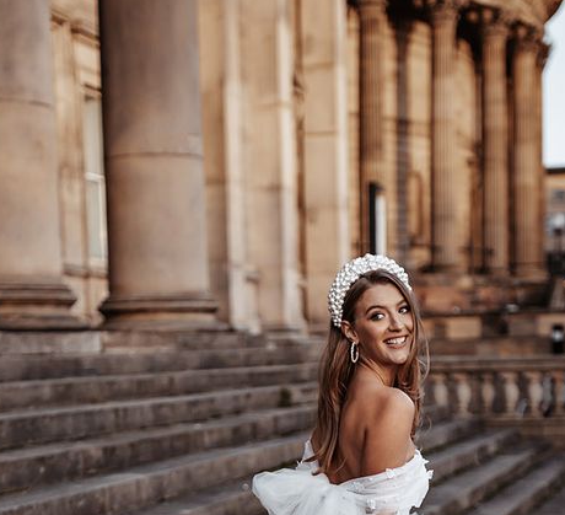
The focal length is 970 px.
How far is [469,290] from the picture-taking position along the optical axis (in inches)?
1272

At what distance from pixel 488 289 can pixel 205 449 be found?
86.0 ft

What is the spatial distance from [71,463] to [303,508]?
3589mm

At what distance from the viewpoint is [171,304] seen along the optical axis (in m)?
10.6

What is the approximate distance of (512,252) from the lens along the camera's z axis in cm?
3702

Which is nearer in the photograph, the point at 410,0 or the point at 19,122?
the point at 19,122

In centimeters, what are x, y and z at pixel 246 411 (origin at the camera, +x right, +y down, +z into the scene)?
(-35, 148, 935)

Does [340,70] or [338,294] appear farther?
[340,70]

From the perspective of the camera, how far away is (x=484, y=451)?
11.4 m

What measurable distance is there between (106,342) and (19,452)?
4223 millimetres

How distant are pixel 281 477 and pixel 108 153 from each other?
8191mm

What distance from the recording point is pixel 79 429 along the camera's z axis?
6895mm

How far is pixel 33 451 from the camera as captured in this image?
610 cm

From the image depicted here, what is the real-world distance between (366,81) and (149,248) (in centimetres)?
2123

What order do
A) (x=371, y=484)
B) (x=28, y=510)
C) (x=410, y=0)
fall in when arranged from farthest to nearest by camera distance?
(x=410, y=0) > (x=28, y=510) > (x=371, y=484)

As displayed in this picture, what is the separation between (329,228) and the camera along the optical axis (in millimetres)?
19199

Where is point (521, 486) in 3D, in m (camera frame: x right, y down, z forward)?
(2.62, 2.50, 10.50)

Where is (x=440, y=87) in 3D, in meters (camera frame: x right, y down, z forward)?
(5.20, -5.56, 32.25)

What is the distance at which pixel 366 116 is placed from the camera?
30.6 meters

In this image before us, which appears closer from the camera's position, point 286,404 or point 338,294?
point 338,294

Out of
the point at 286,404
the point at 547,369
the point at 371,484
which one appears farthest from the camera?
the point at 547,369

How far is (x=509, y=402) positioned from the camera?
1407cm

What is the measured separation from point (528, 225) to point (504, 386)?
23766mm
